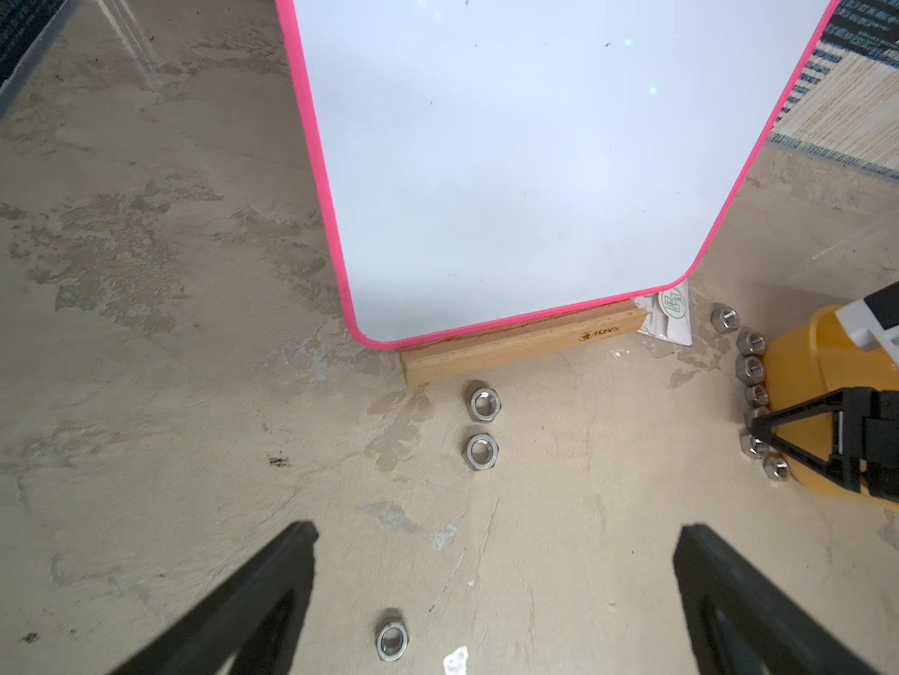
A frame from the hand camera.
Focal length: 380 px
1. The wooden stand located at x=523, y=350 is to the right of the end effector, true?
yep
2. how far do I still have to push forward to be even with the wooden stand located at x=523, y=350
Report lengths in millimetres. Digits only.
167
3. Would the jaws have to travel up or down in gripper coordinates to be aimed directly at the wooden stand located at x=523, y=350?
down
